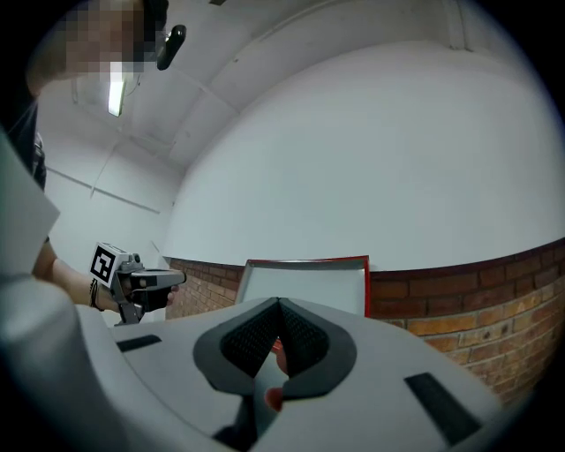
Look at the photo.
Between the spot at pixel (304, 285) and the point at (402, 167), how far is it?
39.8 centimeters
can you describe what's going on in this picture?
it's a wide fisheye view from a gripper, with its dark jaws at the bottom and a white panel or tray with a red edge beyond them. a person on the left, with their face pixelated, has a handheld device with a black and white square marker on it. behind everything is a wall that's white on top and brick below.
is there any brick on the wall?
yes, along the lower part
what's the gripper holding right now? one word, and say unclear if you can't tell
unclear
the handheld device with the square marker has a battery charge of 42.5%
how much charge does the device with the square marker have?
42.5%
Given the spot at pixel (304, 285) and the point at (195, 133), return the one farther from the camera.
the point at (195, 133)
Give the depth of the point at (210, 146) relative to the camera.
150.3 centimeters
